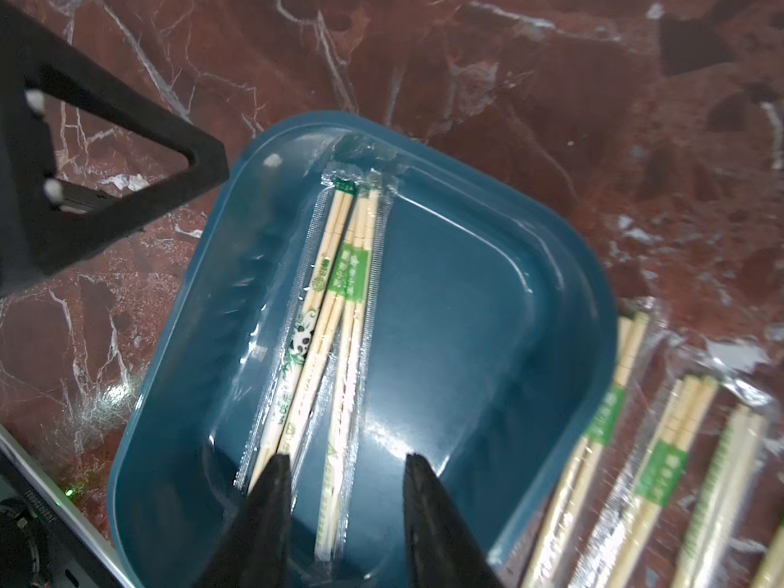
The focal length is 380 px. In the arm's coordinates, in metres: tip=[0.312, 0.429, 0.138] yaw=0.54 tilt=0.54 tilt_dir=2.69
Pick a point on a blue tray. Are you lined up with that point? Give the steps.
Blue tray: at (492, 341)
Spot straight below the gripper: (415, 350)
Gap right in the picture: about 0.040 m
Gap up in the picture: about 0.008 m
Picture right, in the arm's axes = (cos(yaw), sin(yaw)) = (cos(0.54), sin(0.54)) = (0.858, 0.514)
Picture up, in the arm's axes = (-sin(yaw), cos(yaw)) = (-0.514, 0.858)
Move = gap right * picture right + gap up * picture up = 0.040 * (0.858, 0.514) + 0.008 * (-0.514, 0.858) = (0.030, 0.027) m
Goal = tip + move = (0.312, 0.429) + (0.030, 0.027) = (0.342, 0.456) m
Distance to move = sqrt(0.030^2 + 0.027^2) = 0.040 m
Lined up (within 0.02 m)? 0.040 >= 0.02, so no
